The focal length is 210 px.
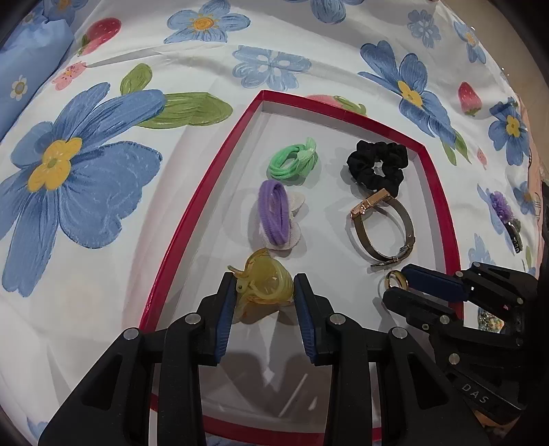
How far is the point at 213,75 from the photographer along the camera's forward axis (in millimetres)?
224

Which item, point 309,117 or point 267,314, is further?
point 309,117

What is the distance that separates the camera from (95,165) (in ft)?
0.468

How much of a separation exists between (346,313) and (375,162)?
0.139 m

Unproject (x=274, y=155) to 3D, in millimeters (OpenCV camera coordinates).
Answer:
(9, -63, 182)

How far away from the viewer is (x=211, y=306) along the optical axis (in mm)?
87

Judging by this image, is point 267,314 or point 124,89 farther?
point 124,89

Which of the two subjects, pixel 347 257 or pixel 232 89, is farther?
pixel 232 89

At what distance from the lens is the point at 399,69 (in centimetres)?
29.7

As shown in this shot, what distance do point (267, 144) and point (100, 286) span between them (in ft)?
0.594

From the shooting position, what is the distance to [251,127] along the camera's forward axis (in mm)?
192

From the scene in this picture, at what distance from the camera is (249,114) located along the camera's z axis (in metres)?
0.187

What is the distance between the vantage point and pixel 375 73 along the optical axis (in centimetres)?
29.3

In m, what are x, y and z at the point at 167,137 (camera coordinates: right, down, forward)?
(-0.089, -0.081, 0.169)

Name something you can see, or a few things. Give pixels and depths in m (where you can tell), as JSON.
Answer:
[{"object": "flowered sheet", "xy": [103, 172], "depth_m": 0.141}, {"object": "green tie", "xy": [292, 160]}, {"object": "black scrunchie", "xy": [377, 166], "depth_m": 0.174}, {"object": "purple tie", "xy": [275, 214]}]

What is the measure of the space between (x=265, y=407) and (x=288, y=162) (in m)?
0.185

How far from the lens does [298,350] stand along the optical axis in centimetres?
11.0

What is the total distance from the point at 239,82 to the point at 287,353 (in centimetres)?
29.5
